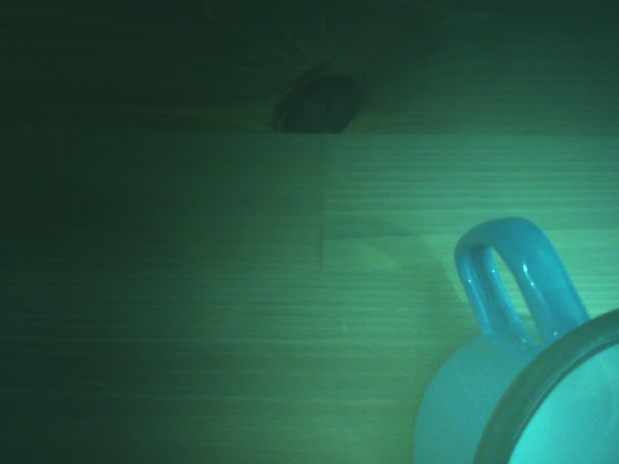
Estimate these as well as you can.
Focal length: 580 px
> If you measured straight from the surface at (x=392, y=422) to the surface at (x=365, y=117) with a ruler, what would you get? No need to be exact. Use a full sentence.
A straight line from the surface at (x=392, y=422) to the surface at (x=365, y=117) would be 102 millimetres long.
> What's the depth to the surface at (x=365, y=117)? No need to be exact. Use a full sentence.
The estimated depth of the surface at (x=365, y=117) from the camera is 201 millimetres.
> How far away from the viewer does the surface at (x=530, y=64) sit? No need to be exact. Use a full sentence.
From the viewpoint of this photo, the surface at (x=530, y=64) is 205 millimetres away.
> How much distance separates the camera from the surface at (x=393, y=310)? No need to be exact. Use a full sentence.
From where the picture was taken, the surface at (x=393, y=310) is about 193 millimetres away.
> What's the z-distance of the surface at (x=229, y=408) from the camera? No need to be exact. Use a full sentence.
The surface at (x=229, y=408) appears at a camera distance of 188 millimetres.
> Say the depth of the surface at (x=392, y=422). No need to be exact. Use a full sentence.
The camera is separated from the surface at (x=392, y=422) by 189 millimetres.
